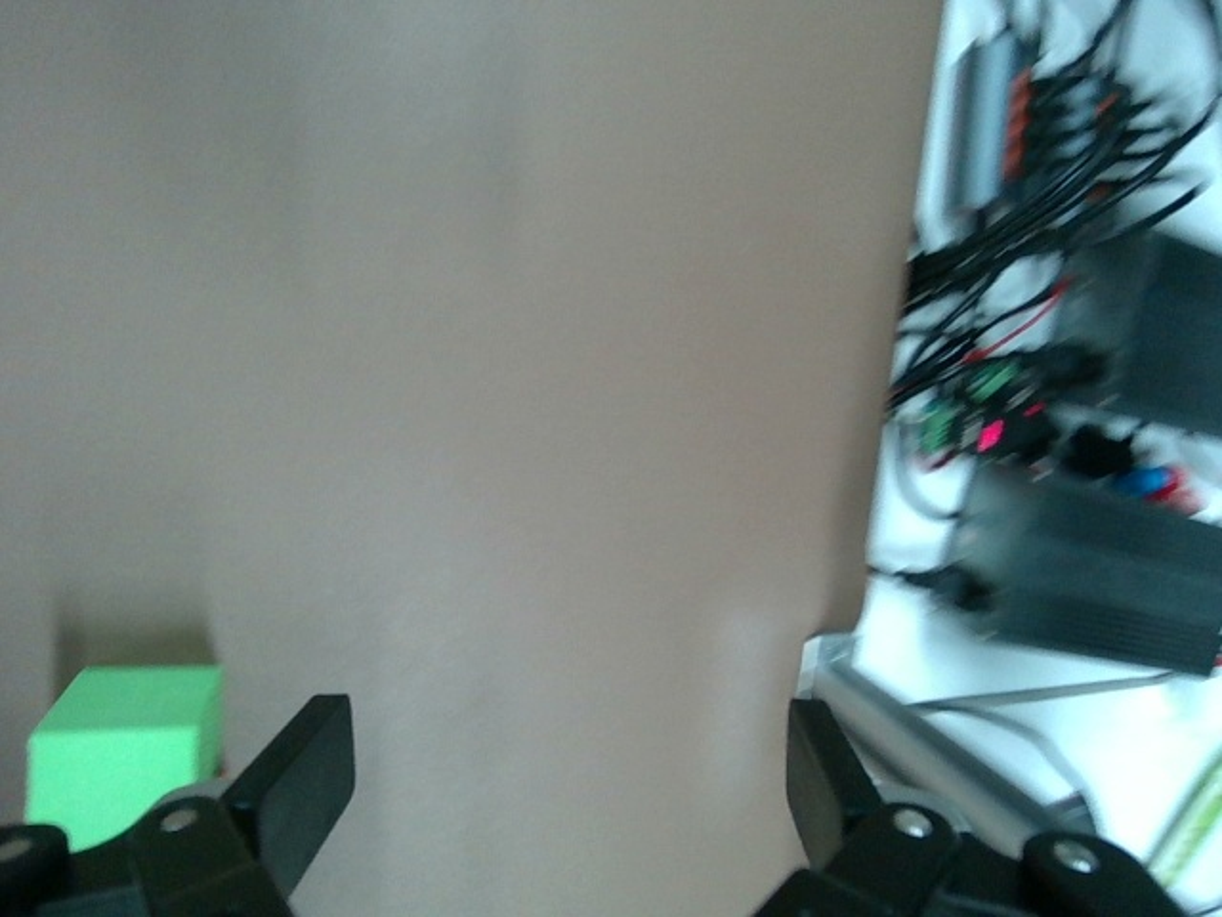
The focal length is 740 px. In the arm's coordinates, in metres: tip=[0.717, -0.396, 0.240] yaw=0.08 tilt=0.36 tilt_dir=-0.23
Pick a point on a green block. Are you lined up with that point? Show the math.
Green block: pixel (128, 734)
Where the gripper would land: (441, 501)
Offset right in the picture ≈ -0.141 m
Offset up in the picture ≈ -0.074 m
Picture right, in the arm's axes = (cos(yaw), sin(yaw)) = (cos(0.08), sin(0.08)) = (0.997, 0.080)
Picture up, in the arm's axes = (-sin(yaw), cos(yaw)) = (-0.080, 0.997)
Move = offset right * picture right + offset up * picture up = -0.141 * (0.997, 0.080) + (-0.074) * (-0.080, 0.997) = (-0.135, -0.085) m
New position = tip + move = (0.717, -0.396) + (-0.135, -0.085) = (0.582, -0.481) m
Distance to move = sqrt((-0.135)^2 + (-0.085)^2) = 0.160 m
Lined up (within 0.02 m)? 0.160 >= 0.02, so no
